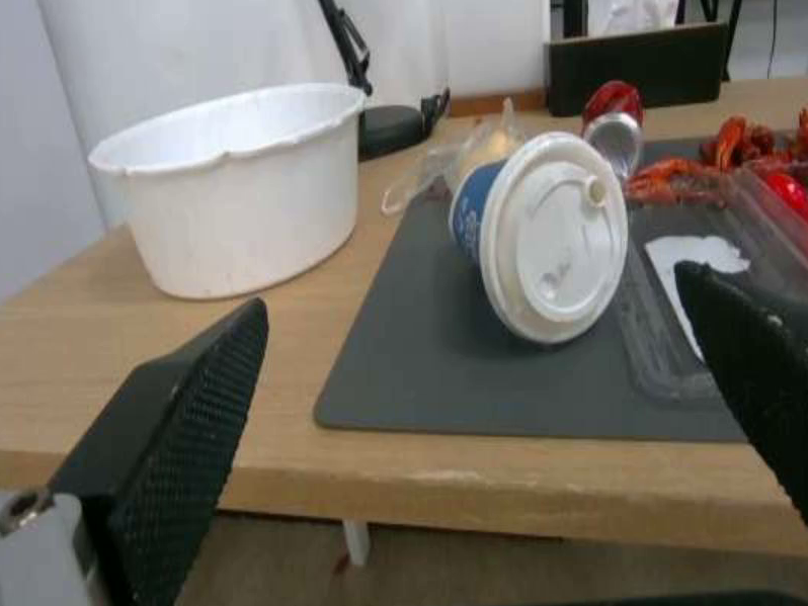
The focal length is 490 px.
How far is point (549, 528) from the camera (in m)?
0.219
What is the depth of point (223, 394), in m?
0.094
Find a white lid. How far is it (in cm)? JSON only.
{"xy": [554, 227], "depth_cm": 26.6}
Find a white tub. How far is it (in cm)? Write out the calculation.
Location: (236, 184)
Opposite edges: (130, 226), (357, 158)
Size in pixels = sqrt((357 - 130)^2 + (226 - 158)^2) = 237 px
Actual size ≈ 18.4 cm
Depth = focal length * actual size / size in pixels = 490 * 18.4 / 237 = 38.0 cm
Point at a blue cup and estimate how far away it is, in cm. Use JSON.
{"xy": [466, 217], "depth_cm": 32.4}
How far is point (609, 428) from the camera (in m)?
0.234
